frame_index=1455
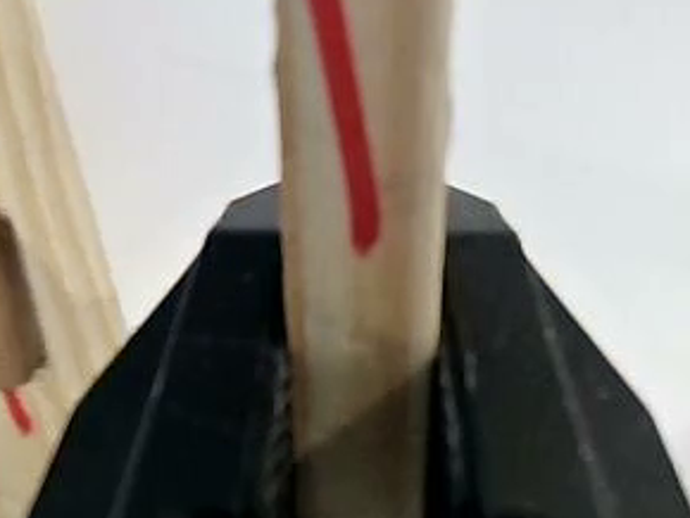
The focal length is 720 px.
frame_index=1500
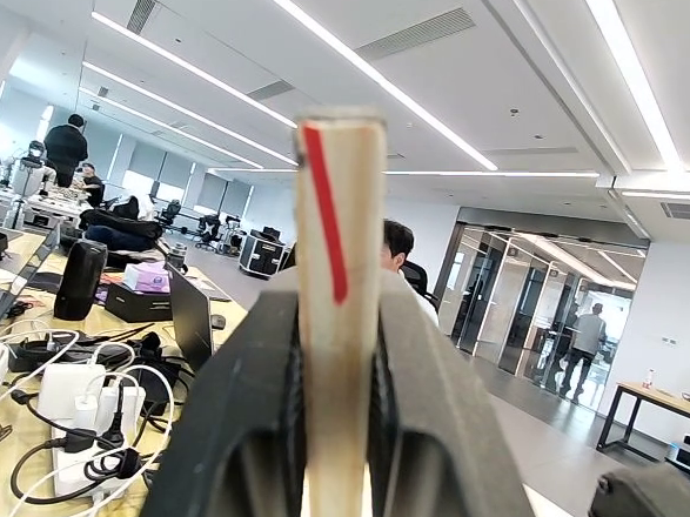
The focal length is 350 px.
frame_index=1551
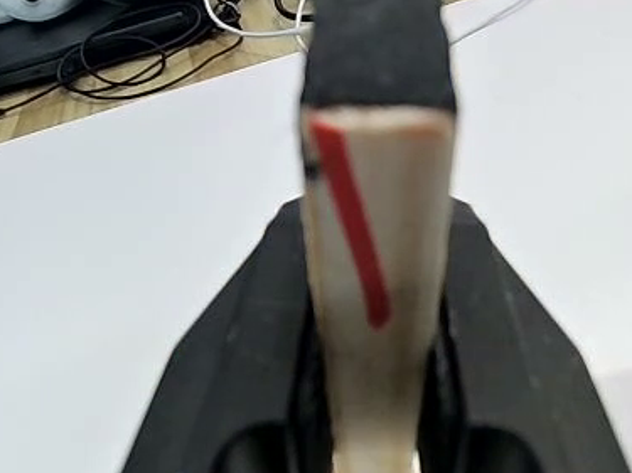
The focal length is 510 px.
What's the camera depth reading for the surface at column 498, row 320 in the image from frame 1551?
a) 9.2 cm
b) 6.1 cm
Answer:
b) 6.1 cm
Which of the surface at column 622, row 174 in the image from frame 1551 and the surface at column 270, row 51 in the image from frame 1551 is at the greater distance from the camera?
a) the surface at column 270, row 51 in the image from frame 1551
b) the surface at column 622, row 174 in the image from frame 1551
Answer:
a) the surface at column 270, row 51 in the image from frame 1551
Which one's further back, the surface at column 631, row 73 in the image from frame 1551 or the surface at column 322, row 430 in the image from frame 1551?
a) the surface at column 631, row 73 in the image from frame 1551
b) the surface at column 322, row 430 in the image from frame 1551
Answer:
a) the surface at column 631, row 73 in the image from frame 1551
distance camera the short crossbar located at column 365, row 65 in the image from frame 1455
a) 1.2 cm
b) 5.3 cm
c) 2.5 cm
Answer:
b) 5.3 cm
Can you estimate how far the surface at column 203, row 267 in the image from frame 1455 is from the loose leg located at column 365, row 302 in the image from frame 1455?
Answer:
2.0 cm
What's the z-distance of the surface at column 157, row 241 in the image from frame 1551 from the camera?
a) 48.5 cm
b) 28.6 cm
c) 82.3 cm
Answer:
b) 28.6 cm
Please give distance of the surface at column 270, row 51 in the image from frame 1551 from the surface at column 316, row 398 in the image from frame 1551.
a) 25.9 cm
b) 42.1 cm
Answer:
b) 42.1 cm
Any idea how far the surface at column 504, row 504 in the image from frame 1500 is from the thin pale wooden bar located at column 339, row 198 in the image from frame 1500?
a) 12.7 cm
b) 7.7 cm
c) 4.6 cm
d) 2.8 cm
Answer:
c) 4.6 cm
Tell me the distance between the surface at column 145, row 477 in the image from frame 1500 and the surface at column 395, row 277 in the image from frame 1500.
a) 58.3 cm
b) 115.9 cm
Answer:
a) 58.3 cm
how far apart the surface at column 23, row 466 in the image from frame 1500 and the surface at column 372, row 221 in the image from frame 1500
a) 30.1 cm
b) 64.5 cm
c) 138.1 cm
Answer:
b) 64.5 cm
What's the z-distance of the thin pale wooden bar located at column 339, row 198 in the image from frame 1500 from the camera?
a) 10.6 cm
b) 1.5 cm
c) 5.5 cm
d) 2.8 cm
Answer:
c) 5.5 cm
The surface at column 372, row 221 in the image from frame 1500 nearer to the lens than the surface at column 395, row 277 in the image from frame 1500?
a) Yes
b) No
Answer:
a) Yes
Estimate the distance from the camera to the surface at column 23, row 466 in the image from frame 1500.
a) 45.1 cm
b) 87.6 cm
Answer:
a) 45.1 cm
